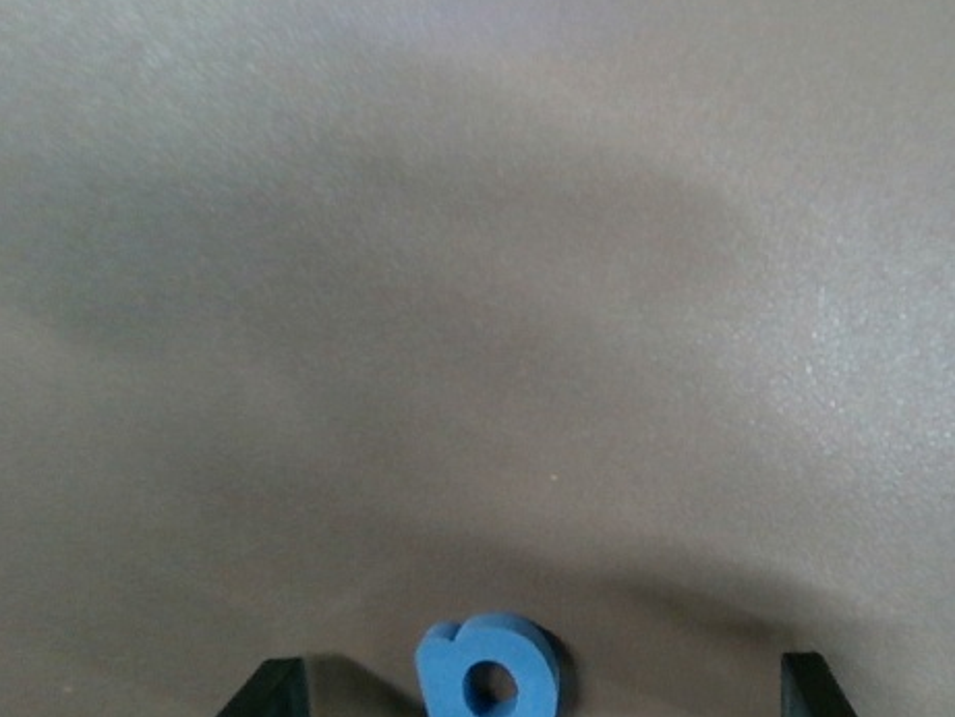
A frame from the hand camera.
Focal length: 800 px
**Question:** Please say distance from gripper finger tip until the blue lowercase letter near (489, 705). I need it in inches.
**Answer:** 0.7 in

